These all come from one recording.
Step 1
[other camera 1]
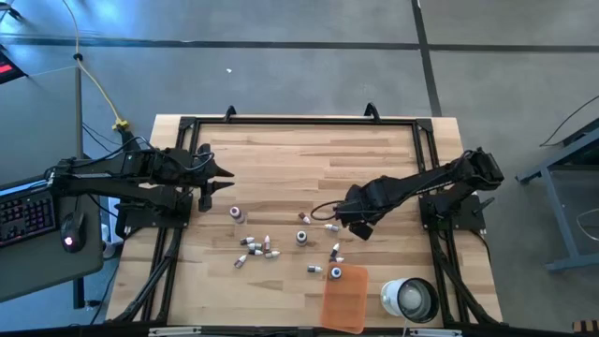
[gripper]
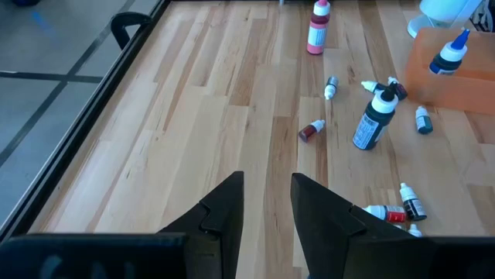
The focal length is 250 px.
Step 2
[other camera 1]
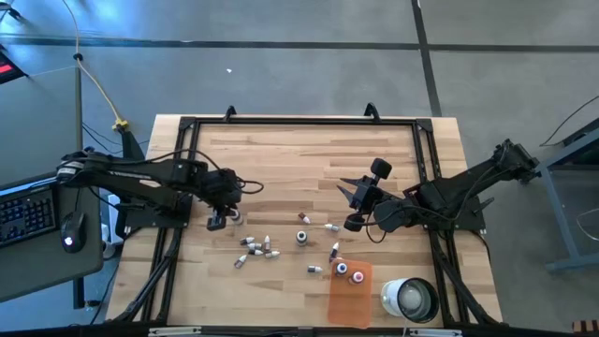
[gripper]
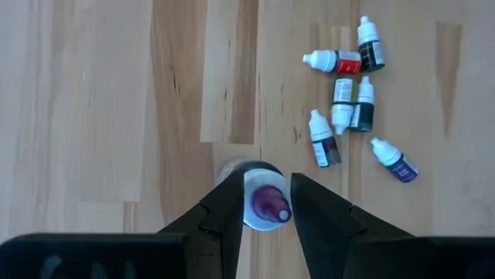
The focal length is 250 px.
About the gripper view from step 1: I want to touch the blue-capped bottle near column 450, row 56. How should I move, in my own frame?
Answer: Estimate: 27.0 cm right, 5.0 cm up and 27.1 cm forward.
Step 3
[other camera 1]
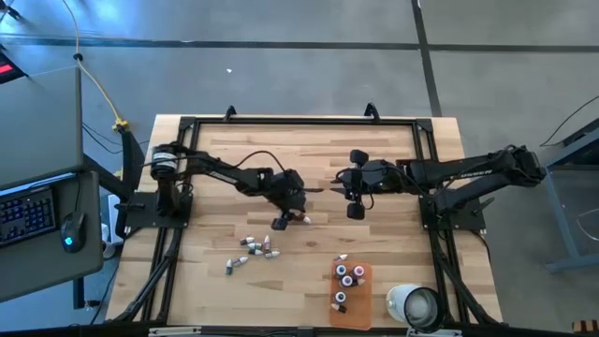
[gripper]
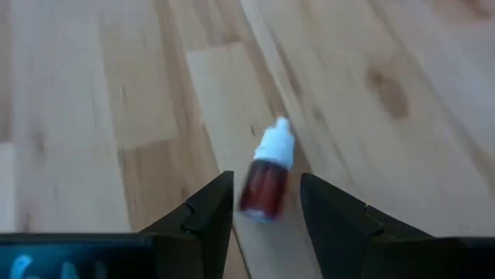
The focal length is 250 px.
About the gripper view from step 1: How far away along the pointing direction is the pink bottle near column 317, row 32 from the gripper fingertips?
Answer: Around 41.5 cm forward.
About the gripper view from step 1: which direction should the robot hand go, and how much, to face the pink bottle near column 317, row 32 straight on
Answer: Move the gripper 11.7 cm right and 8.9 cm up.
